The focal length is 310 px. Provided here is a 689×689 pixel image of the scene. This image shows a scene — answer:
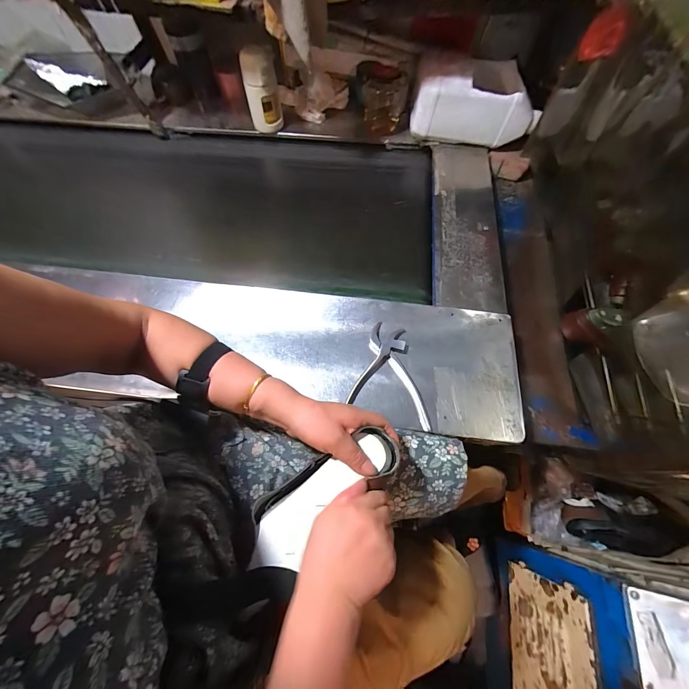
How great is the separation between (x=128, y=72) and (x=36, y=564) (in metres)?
0.936

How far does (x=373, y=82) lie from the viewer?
73.1cm

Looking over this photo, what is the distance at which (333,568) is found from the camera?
28.6 centimetres

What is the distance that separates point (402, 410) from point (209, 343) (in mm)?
298

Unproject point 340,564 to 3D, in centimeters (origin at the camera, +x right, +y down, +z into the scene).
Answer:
(-0.3, 20.1, 28.8)

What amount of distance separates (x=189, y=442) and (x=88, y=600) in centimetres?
23.7

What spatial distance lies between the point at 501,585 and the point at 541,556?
21.1cm

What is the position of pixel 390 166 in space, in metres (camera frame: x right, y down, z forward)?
(0.114, -0.446, 0.785)

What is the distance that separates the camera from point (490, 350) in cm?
53.0

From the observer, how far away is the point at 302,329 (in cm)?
55.2

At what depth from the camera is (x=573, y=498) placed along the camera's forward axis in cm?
81.0

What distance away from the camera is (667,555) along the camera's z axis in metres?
0.725

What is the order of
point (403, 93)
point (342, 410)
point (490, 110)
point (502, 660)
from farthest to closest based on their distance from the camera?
point (502, 660), point (403, 93), point (490, 110), point (342, 410)

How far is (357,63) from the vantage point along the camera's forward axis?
87.1 cm

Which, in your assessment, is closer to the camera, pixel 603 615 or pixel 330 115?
pixel 603 615

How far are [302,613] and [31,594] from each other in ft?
0.636

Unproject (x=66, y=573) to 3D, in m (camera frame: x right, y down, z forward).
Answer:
(-0.155, 0.127, 0.175)

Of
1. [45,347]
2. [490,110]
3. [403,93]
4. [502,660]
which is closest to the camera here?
[45,347]

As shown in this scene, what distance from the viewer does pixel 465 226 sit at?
669 mm

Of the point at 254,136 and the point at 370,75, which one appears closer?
the point at 370,75

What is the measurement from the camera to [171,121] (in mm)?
822

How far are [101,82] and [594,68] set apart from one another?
116.7cm

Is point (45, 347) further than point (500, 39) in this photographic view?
No
